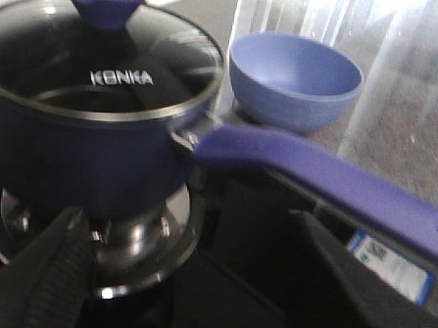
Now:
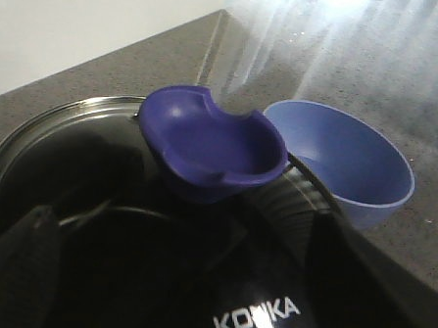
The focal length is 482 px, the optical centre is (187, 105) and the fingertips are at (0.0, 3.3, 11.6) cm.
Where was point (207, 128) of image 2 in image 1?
out of view
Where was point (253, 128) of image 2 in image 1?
out of view
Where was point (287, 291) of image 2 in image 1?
[146, 69]
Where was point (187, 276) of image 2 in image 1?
[81, 57]
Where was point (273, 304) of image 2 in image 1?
[133, 72]
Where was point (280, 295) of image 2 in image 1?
[140, 69]
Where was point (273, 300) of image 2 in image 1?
[134, 70]
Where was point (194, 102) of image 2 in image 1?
out of view
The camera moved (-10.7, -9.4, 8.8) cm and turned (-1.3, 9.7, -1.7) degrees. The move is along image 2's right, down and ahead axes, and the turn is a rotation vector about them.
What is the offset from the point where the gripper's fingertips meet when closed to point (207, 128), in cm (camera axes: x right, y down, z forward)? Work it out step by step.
Match in image 1: out of view, so can't triangulate
Depth by eye ≈ 20.9 cm
Right of the camera = (x - centre x) * depth / focal length = (207 - 187) * 20.9 / 482 = 0.9 cm
Down from the camera = (y - centre y) * depth / focal length = (128 - 105) * 20.9 / 482 = 1.0 cm
Offset = (right, down, depth) - fingertips = (0.9, 1.0, 20.9) - (0.0, 3.3, 11.6) = (0.9, -2.3, 9.3) cm
Would the fingertips close on that exact spot? no
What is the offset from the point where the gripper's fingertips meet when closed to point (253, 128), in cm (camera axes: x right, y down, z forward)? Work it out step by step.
Match in image 1: out of view, so can't triangulate
Depth by eye ≈ 20.8 cm
Right of the camera = (x - centre x) * depth / focal length = (253 - 187) * 20.8 / 482 = 2.8 cm
Down from the camera = (y - centre y) * depth / focal length = (128 - 105) * 20.8 / 482 = 1.0 cm
Offset = (right, down, depth) - fingertips = (2.8, 1.0, 20.8) - (0.0, 3.3, 11.6) = (2.8, -2.3, 9.2) cm
Would the fingertips close on that exact spot? no
